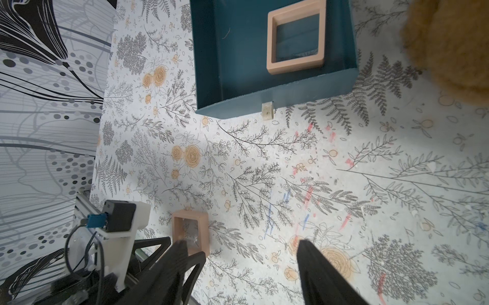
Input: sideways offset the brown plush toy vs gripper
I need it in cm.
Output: right by 15.4 centimeters
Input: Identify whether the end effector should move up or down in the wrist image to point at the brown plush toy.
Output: up
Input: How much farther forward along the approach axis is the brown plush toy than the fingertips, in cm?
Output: 9.4 centimeters
